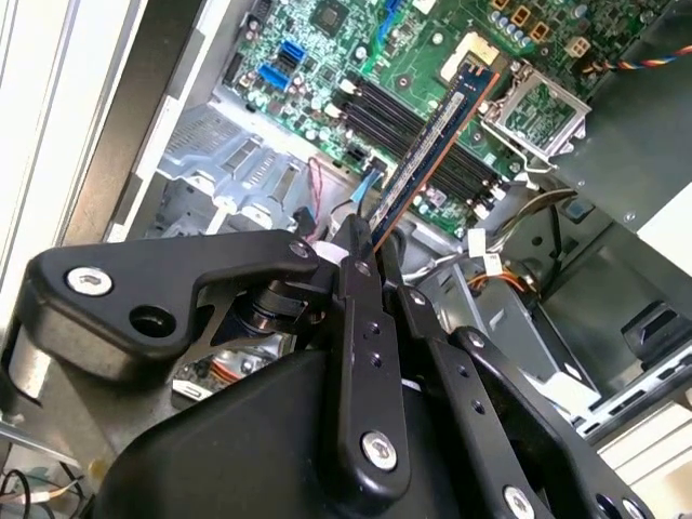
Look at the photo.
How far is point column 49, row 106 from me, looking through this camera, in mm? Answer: 195 millimetres
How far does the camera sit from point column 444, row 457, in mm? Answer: 76 millimetres
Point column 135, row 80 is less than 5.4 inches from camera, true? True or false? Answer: false
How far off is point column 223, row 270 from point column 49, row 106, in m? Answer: 0.172 metres
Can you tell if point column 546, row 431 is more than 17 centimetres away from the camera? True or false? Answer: false
